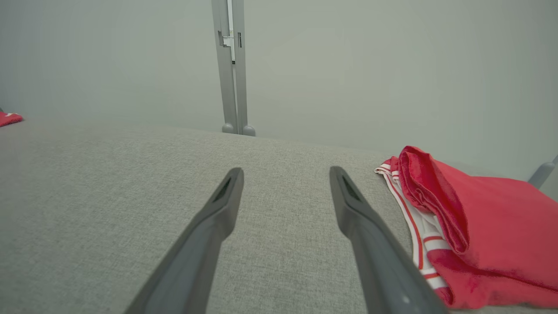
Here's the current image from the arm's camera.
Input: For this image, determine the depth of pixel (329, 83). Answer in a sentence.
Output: The picture puts pixel (329, 83) at a depth of 588 mm.
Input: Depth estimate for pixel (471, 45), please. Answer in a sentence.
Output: The camera depth at pixel (471, 45) is 491 mm.
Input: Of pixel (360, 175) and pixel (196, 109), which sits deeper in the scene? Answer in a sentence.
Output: In this photo, of pixel (360, 175) and pixel (196, 109), the more distant one is pixel (196, 109).
